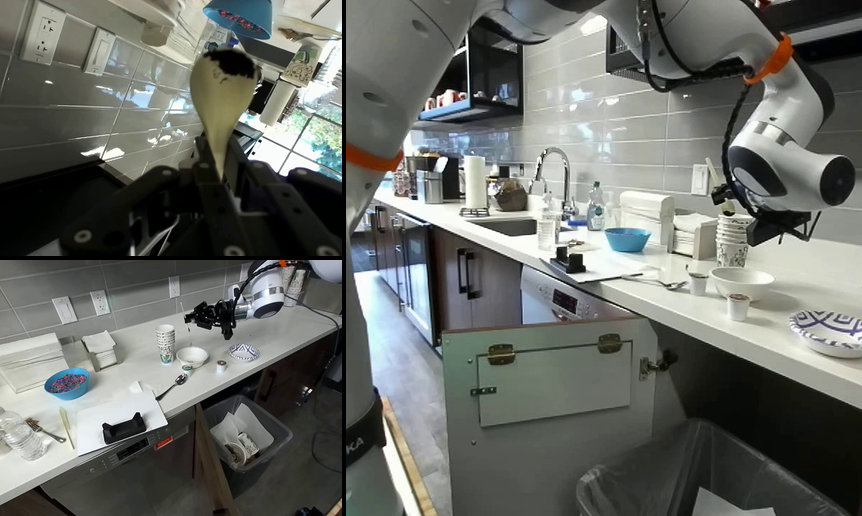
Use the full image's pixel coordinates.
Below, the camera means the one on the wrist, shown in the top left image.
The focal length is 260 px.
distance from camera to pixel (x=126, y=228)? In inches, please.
3.4 in
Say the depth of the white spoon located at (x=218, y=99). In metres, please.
0.155 m
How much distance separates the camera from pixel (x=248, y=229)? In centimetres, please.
8.8 cm
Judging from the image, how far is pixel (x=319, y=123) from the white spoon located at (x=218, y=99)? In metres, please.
5.665 m
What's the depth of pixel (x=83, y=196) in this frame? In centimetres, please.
77.1 cm
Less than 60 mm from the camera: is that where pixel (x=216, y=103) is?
no
